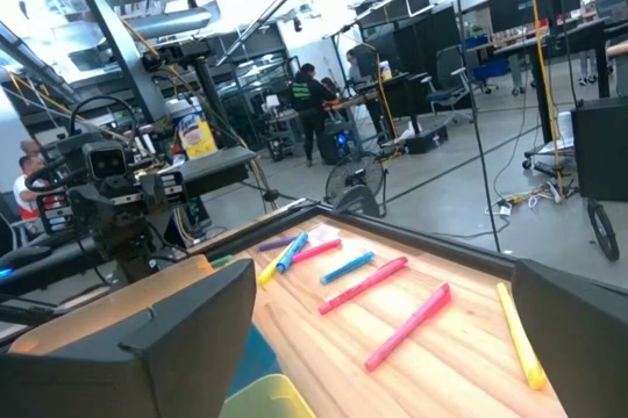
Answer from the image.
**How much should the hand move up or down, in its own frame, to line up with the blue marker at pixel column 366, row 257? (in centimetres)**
For the arm to point straight at the blue marker at pixel column 366, row 257, its up/down shift in the gripper's frame is 19.9 cm down.

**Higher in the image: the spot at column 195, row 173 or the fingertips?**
The spot at column 195, row 173 is higher in the image.

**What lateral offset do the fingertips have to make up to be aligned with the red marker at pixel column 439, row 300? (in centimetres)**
Should be 8.4 cm to the right.

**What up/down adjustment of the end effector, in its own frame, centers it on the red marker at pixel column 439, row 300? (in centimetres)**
The up/down move of the end effector in its own frame that lines it up with the red marker at pixel column 439, row 300 is 17.6 cm down.

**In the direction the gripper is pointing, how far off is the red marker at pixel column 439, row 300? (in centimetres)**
Still 25.1 cm.

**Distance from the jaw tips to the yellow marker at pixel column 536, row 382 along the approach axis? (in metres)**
0.121 m or so.

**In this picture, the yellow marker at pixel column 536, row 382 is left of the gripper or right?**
Right, judging by the image.

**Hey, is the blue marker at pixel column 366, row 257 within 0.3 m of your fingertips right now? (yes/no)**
no

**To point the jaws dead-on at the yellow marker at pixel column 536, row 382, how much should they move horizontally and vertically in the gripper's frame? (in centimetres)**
Move 12.9 cm to the right and 16.3 cm down.

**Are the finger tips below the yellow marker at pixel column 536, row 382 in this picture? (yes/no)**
No.

